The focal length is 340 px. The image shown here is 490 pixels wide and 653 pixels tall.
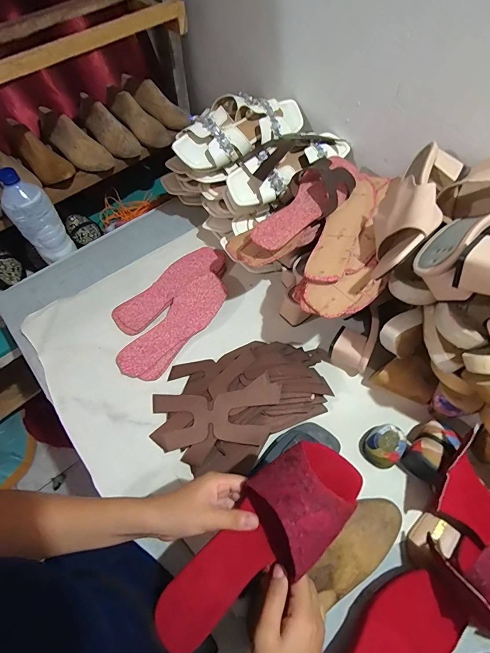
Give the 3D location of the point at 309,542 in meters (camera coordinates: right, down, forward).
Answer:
(0.060, 0.199, 0.321)

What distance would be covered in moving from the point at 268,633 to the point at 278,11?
0.925 metres

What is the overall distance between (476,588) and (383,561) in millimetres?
120

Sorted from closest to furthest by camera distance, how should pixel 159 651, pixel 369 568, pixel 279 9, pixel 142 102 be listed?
pixel 159 651 → pixel 369 568 → pixel 279 9 → pixel 142 102

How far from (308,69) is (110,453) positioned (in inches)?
30.68

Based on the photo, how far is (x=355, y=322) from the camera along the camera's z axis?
643mm

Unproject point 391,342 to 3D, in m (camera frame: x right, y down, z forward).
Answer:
(0.204, 0.021, 0.477)

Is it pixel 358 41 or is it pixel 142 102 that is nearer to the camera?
pixel 358 41

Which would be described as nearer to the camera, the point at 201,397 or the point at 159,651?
the point at 159,651

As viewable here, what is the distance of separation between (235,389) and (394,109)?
54.1cm

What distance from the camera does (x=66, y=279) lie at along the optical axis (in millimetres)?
699

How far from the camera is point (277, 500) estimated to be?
337 millimetres

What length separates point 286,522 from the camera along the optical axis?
325mm

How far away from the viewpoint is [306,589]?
1.064ft

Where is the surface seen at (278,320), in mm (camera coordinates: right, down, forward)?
(65, -13, 661)

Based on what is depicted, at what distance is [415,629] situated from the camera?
0.398 meters

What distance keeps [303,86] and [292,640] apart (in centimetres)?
83.5

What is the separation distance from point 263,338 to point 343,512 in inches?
13.72

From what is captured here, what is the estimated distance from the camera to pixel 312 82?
25.79 inches

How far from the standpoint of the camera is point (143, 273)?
71.0 cm

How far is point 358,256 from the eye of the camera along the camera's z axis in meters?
0.496

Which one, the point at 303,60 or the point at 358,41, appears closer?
the point at 358,41

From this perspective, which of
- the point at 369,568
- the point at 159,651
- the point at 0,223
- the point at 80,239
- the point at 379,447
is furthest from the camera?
the point at 80,239
